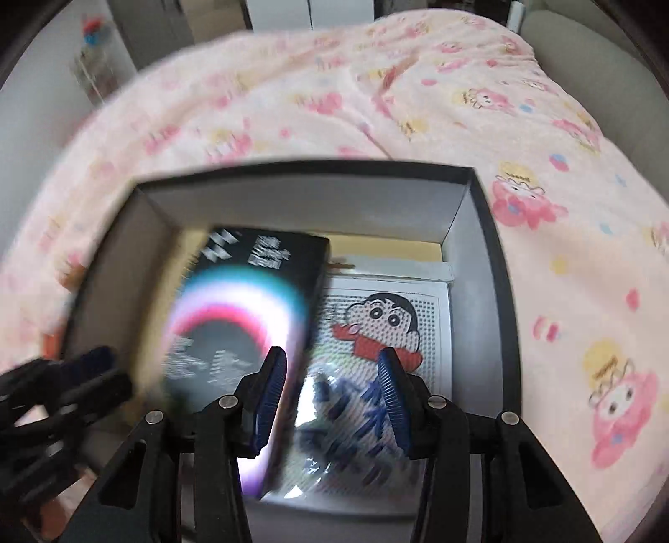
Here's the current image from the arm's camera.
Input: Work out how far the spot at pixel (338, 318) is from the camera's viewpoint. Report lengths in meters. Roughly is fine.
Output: 0.17 meters
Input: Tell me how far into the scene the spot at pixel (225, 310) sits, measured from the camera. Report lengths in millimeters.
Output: 157 millimeters
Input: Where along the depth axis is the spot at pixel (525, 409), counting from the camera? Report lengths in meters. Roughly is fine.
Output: 0.13 meters
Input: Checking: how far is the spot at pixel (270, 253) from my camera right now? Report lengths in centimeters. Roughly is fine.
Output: 17 centimeters
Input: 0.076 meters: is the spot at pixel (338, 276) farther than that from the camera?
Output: yes
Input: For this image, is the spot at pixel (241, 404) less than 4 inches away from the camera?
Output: yes
